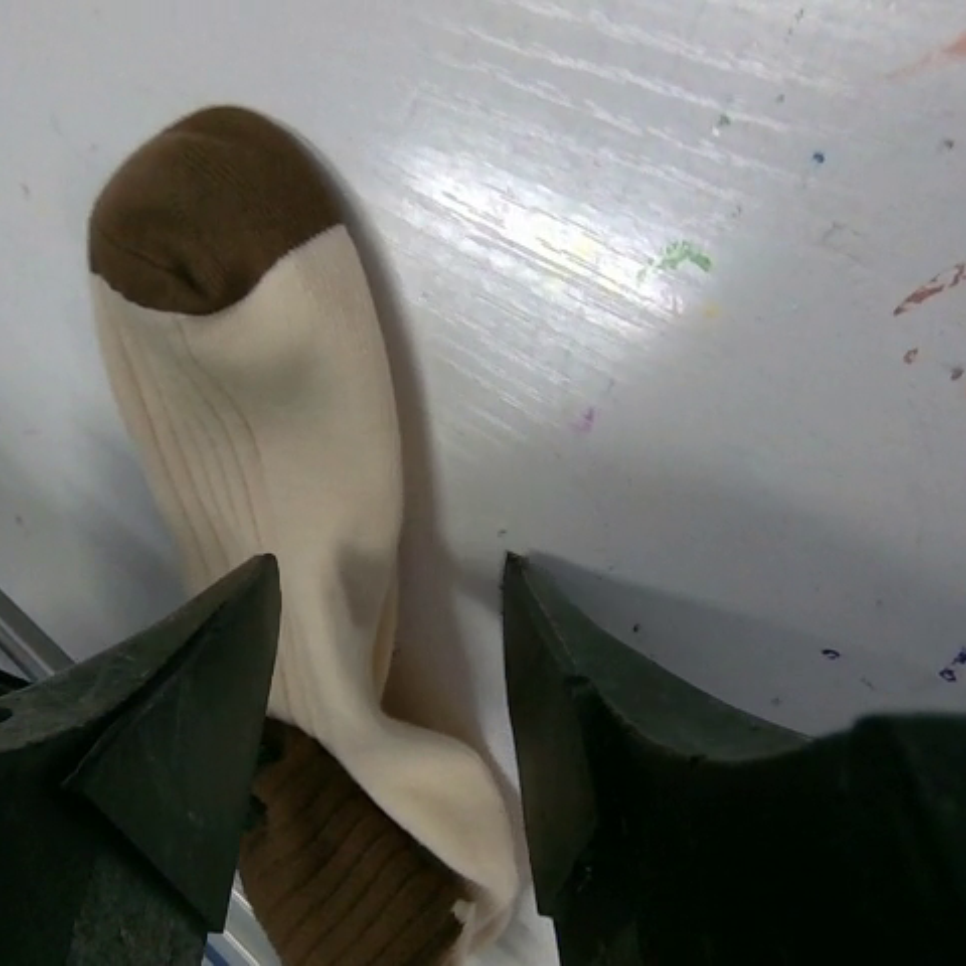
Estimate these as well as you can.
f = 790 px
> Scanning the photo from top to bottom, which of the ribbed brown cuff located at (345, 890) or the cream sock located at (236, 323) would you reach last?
the ribbed brown cuff
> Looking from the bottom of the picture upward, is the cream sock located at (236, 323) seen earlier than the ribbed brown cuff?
no
